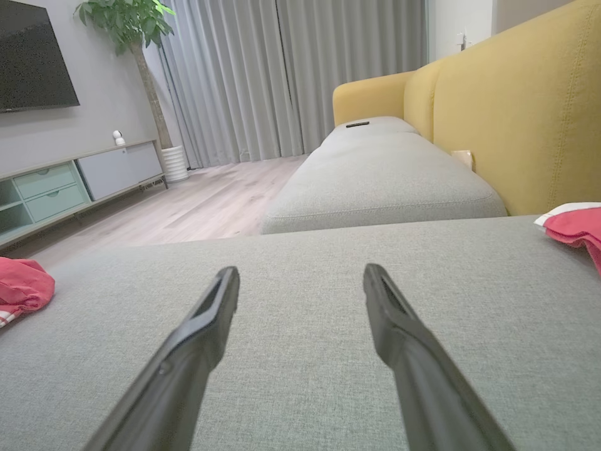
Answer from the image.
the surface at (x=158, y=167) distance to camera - 125 inches.
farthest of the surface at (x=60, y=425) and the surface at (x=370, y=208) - The surface at (x=370, y=208).
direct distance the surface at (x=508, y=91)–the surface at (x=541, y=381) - 28 inches.
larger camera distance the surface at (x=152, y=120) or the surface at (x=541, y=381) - The surface at (x=152, y=120).
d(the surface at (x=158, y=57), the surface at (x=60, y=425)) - 178 inches.
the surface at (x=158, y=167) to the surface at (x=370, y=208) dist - 118 inches.
